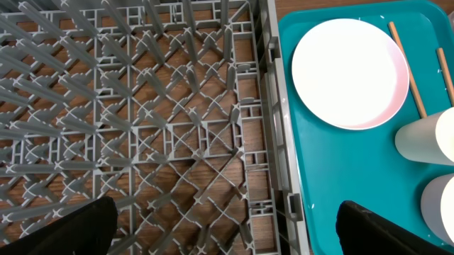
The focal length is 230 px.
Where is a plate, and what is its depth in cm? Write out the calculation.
Pixel: (352, 71)
Endpoints: (292, 74), (408, 74)
Size in pixels = 408 - 292 = 116 px
Real size ≈ 18.4 cm
Depth = focal length × real size / size in pixels = 230 × 18.4 / 116 = 36.5 cm
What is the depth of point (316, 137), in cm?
36.2
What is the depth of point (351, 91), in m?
0.37
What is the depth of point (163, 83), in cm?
36.6
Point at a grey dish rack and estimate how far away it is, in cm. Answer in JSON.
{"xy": [142, 127], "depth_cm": 34.5}
